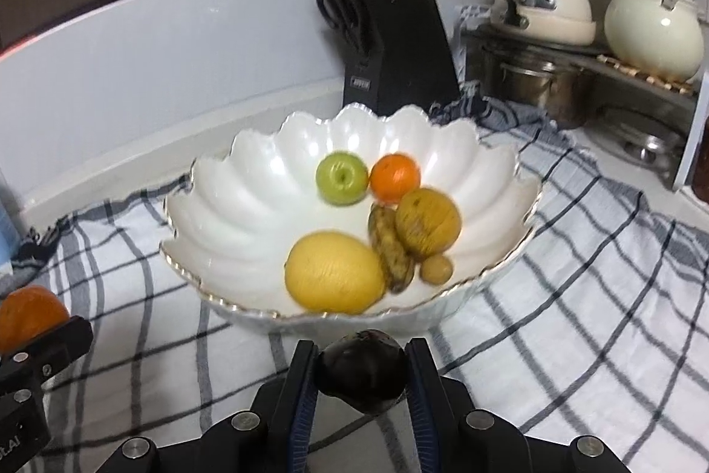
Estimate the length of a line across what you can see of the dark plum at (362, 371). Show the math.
Real size ≈ 2.5 cm
Edge pixels: (347, 403), (381, 332)
Size in pixels = √((381 − 347)² + (403 − 332)²) = 79 px
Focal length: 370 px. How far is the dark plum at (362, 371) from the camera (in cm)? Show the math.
Depth = focal length × real size / size in pixels = 370 × 2.5 / 79 = 11.7 cm
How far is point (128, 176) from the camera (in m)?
0.419
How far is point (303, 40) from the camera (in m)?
0.465
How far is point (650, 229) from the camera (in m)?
0.283
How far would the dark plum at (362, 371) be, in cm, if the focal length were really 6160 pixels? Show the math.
Depth = focal length × real size / size in pixels = 6160 × 2.5 / 79 = 194.9 cm
